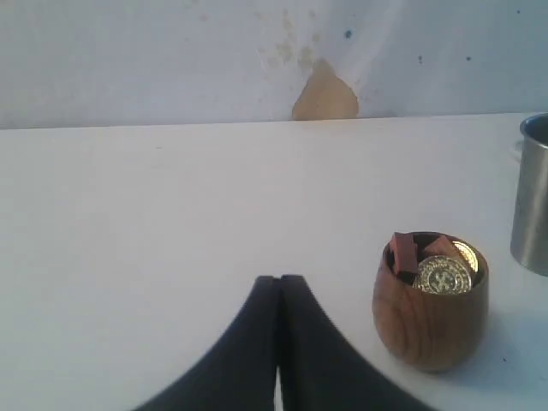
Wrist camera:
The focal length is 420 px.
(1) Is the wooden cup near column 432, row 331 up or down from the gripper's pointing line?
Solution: Down.
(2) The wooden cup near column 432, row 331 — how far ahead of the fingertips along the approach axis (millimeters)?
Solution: 113mm.
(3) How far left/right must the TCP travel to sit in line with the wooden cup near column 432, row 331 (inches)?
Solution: Right by 3.8in.
